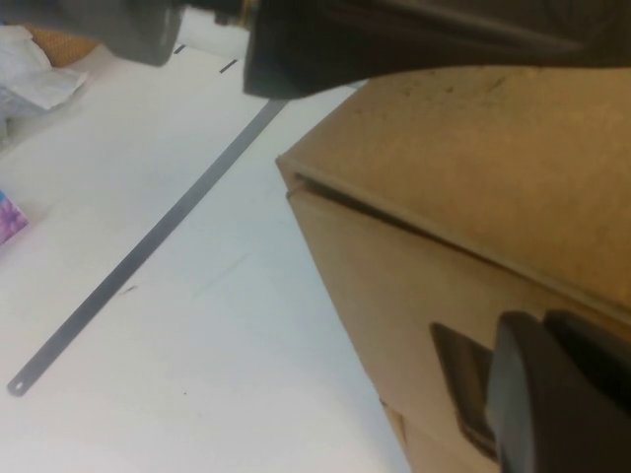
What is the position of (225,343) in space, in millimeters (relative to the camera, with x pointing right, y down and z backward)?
(-72, 84, -529)

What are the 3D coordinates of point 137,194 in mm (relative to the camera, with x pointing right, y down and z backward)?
(-209, -68, -739)

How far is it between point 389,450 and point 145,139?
587 millimetres

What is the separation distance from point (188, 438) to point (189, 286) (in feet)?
0.555

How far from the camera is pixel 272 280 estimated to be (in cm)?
56.5

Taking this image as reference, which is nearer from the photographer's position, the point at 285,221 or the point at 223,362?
the point at 223,362

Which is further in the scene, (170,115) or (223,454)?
(170,115)

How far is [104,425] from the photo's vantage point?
0.507 metres

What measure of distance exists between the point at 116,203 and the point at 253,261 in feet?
0.803

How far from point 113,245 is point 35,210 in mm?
181

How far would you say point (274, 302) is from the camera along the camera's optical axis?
1.788ft

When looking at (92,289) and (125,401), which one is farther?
(92,289)

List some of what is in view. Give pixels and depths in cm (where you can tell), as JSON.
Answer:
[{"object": "thin metal strip", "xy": [148, 251], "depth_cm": 65.6}, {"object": "shoe box", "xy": [394, 287]}]

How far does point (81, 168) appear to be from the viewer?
828 mm

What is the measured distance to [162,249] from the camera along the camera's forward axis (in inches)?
25.73

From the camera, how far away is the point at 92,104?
956 mm

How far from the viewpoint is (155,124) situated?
0.858 metres

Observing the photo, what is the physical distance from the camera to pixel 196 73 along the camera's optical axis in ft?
3.034
